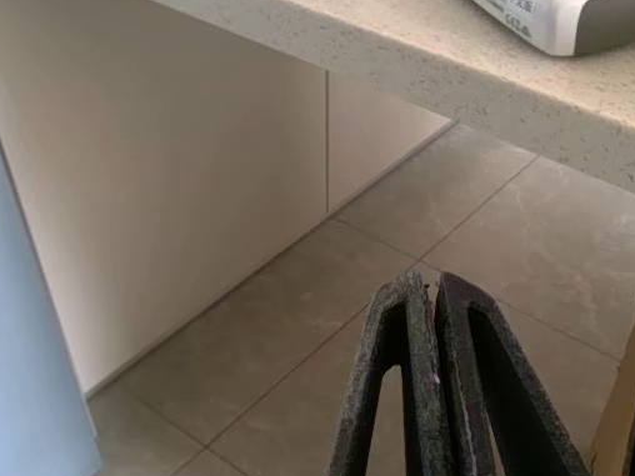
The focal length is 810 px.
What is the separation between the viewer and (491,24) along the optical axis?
535 millimetres

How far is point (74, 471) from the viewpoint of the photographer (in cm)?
116.1

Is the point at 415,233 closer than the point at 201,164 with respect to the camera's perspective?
No

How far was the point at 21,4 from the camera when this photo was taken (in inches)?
36.02

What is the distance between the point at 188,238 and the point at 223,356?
9.55 inches

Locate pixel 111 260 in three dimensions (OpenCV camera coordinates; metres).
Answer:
(-0.289, 0.034, 1.171)

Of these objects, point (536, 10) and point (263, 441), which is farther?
point (263, 441)

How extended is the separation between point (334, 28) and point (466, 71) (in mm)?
97

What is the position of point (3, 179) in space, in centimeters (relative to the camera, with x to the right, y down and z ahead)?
(-33.2, -6.0, 89.2)

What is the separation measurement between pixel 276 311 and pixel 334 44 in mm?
986

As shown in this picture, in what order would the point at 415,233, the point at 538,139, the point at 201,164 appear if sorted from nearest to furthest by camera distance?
1. the point at 538,139
2. the point at 201,164
3. the point at 415,233

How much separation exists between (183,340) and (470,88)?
103.2 centimetres

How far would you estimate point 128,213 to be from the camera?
1161 mm

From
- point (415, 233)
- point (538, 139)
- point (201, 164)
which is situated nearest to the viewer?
point (538, 139)

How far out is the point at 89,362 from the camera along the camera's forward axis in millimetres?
1226

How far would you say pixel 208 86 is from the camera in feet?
3.898

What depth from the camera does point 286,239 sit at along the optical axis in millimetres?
1498

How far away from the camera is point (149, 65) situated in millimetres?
1089

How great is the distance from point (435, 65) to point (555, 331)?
3.425ft

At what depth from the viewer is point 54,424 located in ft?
3.584

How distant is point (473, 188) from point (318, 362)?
1.950 feet

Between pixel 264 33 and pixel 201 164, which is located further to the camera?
pixel 201 164

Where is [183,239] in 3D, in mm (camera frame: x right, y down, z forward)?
(-205, 4, 1276)
